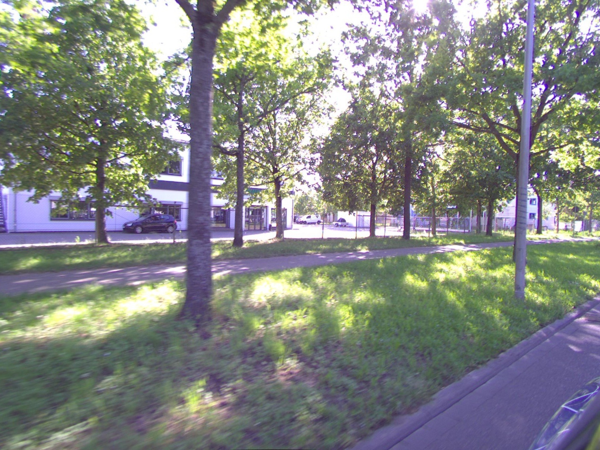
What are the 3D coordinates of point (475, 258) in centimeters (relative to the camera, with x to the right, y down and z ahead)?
(562, 104, 1241)

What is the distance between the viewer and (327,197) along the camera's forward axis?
2722cm

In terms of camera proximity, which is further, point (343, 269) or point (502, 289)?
point (343, 269)

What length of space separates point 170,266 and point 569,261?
1264cm

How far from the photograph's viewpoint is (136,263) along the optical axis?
29.9 ft

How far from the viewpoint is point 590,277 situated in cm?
961

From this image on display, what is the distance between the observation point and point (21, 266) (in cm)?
770

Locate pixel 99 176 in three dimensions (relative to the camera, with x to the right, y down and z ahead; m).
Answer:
(-8.04, -1.89, 14.40)

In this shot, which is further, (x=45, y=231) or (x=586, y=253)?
(x=45, y=231)

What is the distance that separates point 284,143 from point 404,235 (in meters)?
9.64

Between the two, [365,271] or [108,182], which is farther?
[108,182]

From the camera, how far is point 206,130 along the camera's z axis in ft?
14.7

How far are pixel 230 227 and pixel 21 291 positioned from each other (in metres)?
30.8

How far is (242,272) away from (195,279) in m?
1.35

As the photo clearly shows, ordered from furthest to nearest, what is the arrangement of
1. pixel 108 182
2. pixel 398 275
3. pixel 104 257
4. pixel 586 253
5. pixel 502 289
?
pixel 586 253 → pixel 108 182 → pixel 104 257 → pixel 398 275 → pixel 502 289

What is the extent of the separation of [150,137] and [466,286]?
1278 centimetres

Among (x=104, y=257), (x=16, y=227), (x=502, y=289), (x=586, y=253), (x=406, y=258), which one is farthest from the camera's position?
(x=16, y=227)

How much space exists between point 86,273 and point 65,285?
201 centimetres

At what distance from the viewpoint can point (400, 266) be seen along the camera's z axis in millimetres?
9979

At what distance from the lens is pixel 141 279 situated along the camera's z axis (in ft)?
22.5

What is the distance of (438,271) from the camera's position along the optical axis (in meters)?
9.09

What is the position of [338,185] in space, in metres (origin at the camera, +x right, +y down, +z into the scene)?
(2.51, -2.51, 24.83)

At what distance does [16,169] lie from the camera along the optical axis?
12.2 m
